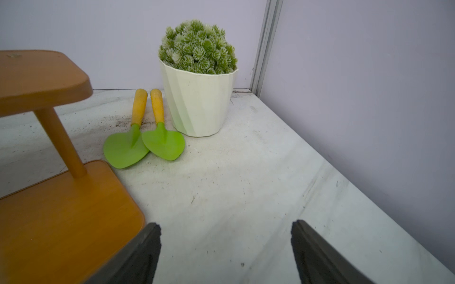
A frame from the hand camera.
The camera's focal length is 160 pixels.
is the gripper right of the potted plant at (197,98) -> yes
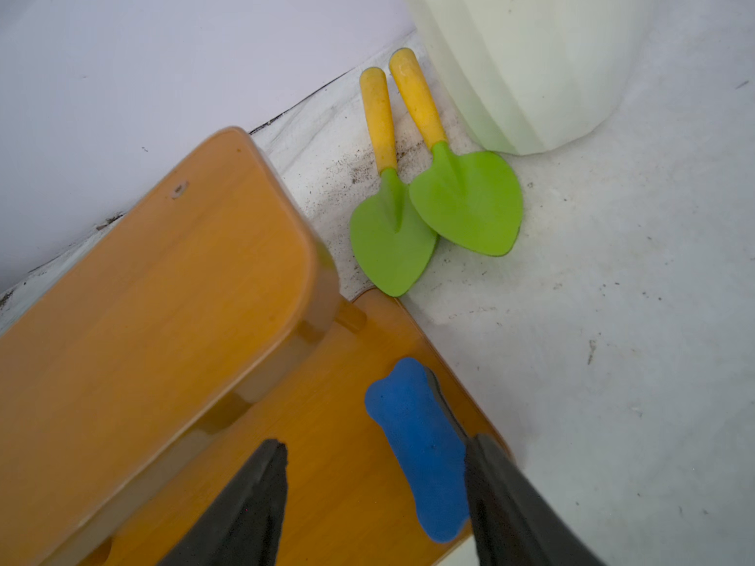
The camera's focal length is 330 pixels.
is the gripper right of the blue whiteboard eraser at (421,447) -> no
